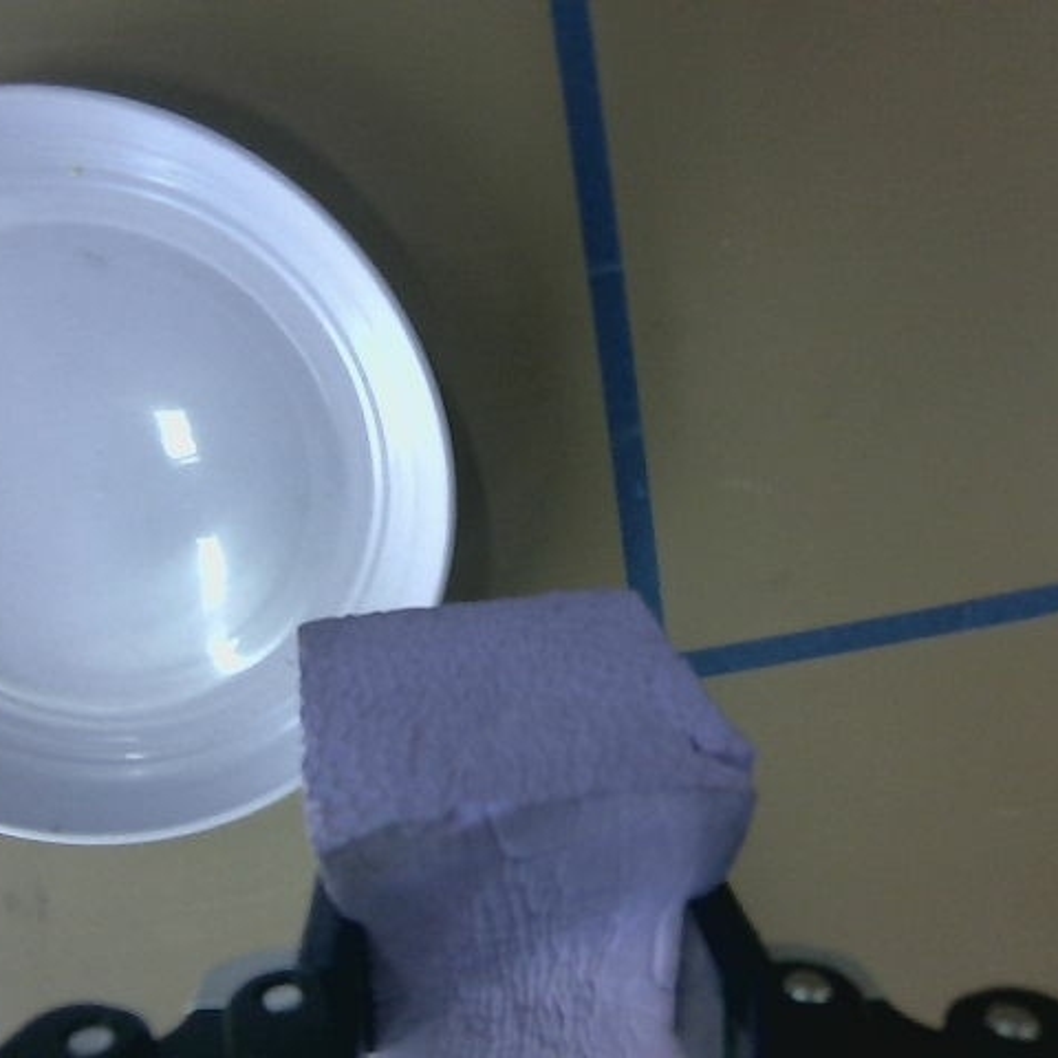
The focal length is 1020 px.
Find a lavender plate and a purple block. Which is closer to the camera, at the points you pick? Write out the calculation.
Lavender plate: pixel (49, 439), depth ≈ 27.8 cm
Purple block: pixel (516, 818), depth ≈ 12.6 cm
Depths: 12.6 < 27.8
Answer: purple block
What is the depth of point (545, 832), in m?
0.13
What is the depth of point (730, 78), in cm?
26.4
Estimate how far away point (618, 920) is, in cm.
13.2
